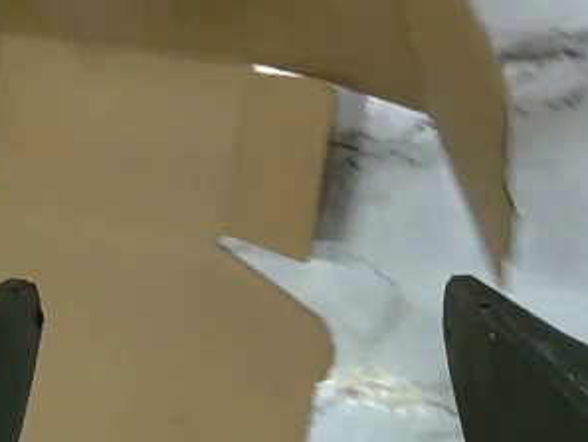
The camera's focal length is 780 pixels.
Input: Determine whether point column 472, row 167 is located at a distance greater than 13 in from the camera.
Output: no
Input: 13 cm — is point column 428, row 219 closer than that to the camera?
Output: no
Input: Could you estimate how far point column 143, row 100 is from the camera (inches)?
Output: about 11 in
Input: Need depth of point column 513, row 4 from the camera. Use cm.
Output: about 23 cm
